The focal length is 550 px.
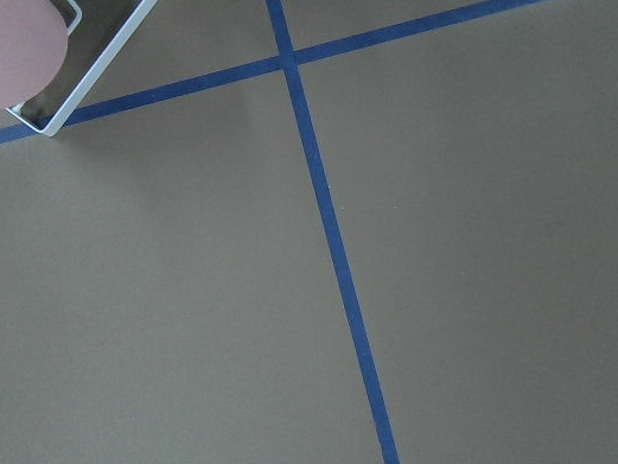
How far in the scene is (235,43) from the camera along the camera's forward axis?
0.374 meters

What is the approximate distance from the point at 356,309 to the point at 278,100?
151mm

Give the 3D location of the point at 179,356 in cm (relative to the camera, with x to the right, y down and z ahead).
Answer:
(-8.8, 8.5, 37.3)

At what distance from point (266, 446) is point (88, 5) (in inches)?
12.67

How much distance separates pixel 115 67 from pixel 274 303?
7.61 inches

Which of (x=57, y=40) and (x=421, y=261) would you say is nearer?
(x=57, y=40)

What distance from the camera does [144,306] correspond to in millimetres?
373

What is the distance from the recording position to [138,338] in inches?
14.68

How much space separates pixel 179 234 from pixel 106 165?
0.069 m

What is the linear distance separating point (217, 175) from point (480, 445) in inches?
10.06

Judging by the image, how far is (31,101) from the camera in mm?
369

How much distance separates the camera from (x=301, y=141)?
14.74 inches

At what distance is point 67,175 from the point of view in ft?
1.225

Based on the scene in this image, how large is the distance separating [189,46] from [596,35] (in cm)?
27.4

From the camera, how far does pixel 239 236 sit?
37.4 centimetres

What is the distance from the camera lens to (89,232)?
0.373 metres

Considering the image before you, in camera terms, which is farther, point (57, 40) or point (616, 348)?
point (616, 348)

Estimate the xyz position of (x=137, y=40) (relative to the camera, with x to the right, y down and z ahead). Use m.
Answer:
(-0.117, -0.130, 0.374)

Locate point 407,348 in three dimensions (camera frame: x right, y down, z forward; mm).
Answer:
(67, 79, 374)

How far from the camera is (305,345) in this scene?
373mm
